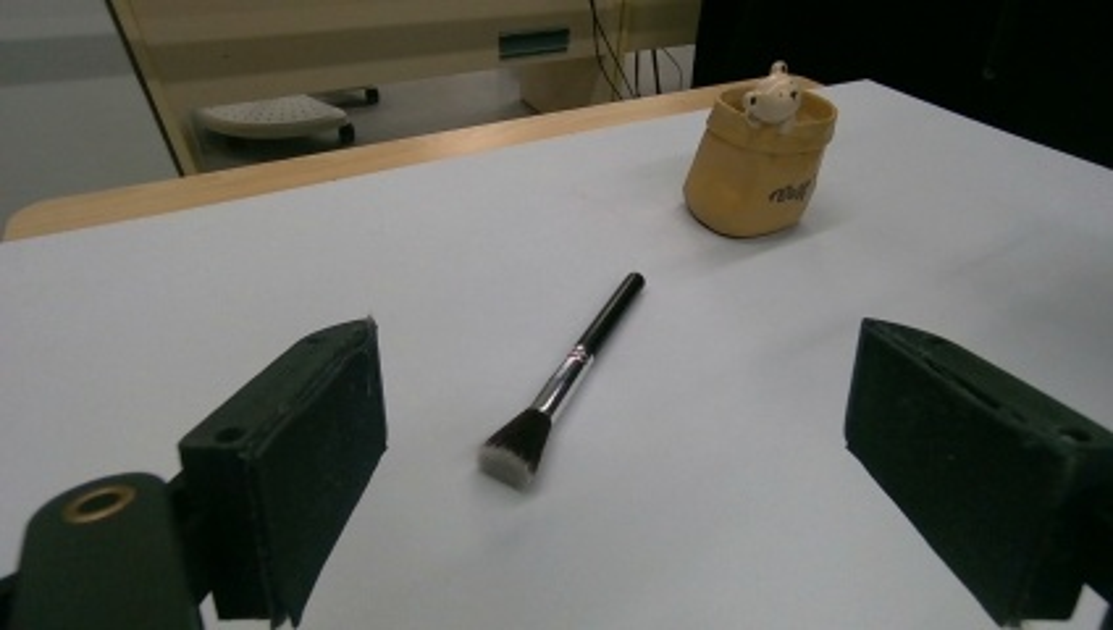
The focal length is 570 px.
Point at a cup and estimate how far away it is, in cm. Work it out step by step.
Pixel: (765, 164)
Edges: (730, 238), (789, 75)
Apparent size = √((789 - 730)² + (238 - 75)²) = 173 px
Physical size ≈ 10.1 cm
Distance from the camera = focal length · physical size / apparent size = 570 · 10.1 / 173 = 33.3 cm
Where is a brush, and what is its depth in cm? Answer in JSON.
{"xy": [565, 381], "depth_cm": 25.7}
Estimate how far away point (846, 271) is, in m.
0.351
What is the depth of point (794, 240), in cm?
37.7
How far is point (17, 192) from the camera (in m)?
1.109
